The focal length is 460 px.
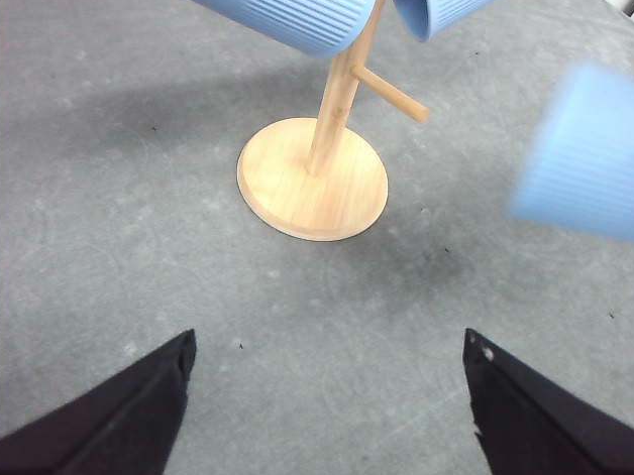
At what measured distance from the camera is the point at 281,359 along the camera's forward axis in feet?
1.19

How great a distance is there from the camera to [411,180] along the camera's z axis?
49.4 centimetres

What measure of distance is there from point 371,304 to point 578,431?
12.78 inches

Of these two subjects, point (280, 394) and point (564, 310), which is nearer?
point (280, 394)

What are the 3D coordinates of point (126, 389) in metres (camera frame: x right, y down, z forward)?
(-0.039, 0.031, 0.095)

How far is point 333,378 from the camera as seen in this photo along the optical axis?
36.1cm

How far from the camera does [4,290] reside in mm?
356

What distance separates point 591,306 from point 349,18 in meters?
0.36

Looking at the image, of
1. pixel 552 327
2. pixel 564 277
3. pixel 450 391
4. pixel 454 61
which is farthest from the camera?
pixel 454 61

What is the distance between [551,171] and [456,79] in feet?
1.42

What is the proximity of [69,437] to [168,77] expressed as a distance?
0.50 m

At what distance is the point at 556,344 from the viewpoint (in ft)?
1.35

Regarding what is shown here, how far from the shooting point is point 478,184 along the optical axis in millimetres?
507

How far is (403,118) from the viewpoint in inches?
21.49

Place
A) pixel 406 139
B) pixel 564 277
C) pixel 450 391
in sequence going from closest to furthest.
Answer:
pixel 450 391
pixel 564 277
pixel 406 139

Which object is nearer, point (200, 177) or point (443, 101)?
point (200, 177)

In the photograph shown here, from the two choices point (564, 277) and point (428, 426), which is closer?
point (428, 426)

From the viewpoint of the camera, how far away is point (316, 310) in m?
0.39

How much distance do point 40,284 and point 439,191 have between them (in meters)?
0.38

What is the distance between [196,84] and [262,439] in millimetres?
378

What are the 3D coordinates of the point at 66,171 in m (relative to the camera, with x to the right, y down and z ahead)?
(-0.227, -0.059, 0.423)

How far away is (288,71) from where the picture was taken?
1.827 ft

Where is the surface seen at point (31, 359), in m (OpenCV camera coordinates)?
(-0.202, 0.087, 0.333)
